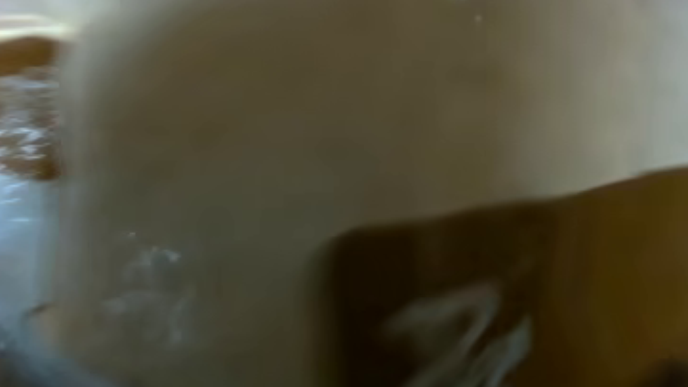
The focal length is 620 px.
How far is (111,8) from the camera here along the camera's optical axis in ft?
0.314

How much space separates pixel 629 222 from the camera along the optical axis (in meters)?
0.093

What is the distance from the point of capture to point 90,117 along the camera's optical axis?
98 millimetres

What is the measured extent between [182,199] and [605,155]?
0.066 m

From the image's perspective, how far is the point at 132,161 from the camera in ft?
0.325

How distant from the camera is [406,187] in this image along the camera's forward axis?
9.6 centimetres

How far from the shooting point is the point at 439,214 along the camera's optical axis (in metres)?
0.096

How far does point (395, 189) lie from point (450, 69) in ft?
0.065

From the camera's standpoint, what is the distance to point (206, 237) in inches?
3.94

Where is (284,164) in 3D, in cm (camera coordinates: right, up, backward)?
(-0.9, 0.4, -9.7)

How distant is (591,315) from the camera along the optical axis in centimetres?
9.7

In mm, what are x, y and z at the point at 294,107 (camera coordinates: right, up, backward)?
(-8, 13, -96)

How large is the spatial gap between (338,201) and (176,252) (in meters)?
0.028

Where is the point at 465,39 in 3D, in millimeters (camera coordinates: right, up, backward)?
(18, 23, -92)

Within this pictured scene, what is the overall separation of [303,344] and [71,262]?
0.133 ft

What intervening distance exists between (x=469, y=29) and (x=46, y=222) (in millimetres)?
73

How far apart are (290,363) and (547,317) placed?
0.042 meters

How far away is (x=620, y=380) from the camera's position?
0.099m
